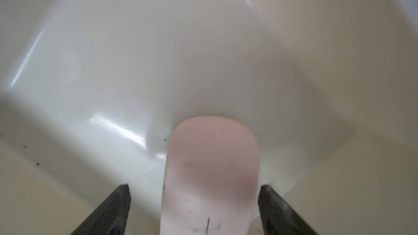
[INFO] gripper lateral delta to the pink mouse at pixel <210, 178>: 0.009 m to the right.
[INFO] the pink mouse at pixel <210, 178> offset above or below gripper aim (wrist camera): 0.007 m up.
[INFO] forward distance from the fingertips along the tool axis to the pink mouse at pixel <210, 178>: 0.006 m.
